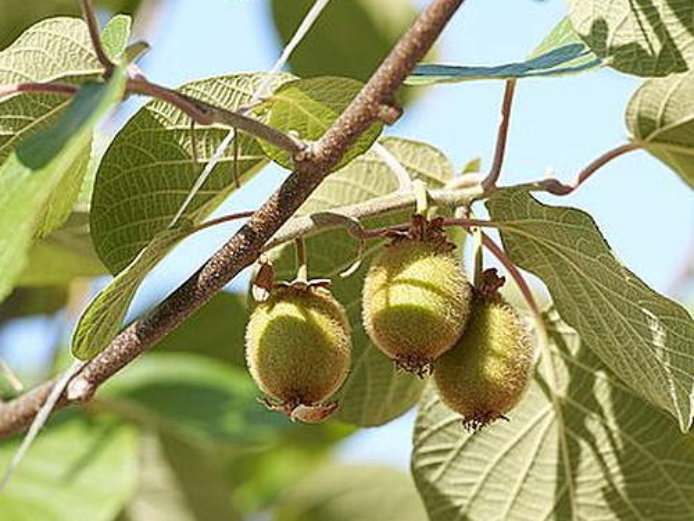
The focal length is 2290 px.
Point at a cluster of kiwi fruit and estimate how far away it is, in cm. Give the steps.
Pixel: (399, 328)
Edges: (246, 336), (523, 328)
Apparent span = sqrt((523 - 246)^2 + (336 - 328)^2) = 277 px
True span ≈ 8.8 cm
Distance from the camera = focal length * true span / apparent span = 2290 * 8.8 / 277 = 72.8 cm
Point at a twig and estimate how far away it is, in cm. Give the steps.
Pixel: (215, 114)
Edges: (128, 81), (303, 147)
Apparent span = sqrt((303 - 128)^2 + (147 - 81)^2) = 187 px
True span ≈ 5.6 cm
Distance from the camera = focal length * true span / apparent span = 2290 * 5.6 / 187 = 68.6 cm
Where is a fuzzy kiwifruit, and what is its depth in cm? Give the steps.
Pixel: (486, 360)
Edges: (472, 429), (496, 273)
Apparent span = sqrt((496 - 472)^2 + (429 - 273)^2) = 158 px
True span ≈ 5.1 cm
Distance from the camera = focal length * true span / apparent span = 2290 * 5.1 / 158 = 73.9 cm
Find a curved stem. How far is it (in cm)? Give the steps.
Pixel: (586, 171)
Edges: (530, 188), (643, 142)
Apparent span = sqrt((643 - 530)^2 + (188 - 142)^2) = 122 px
True span ≈ 4.1 cm
Distance from the camera = focal length * true span / apparent span = 2290 * 4.1 / 122 = 77.0 cm
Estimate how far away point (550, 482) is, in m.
0.883
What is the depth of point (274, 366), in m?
0.721
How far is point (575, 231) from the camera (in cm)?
73.3
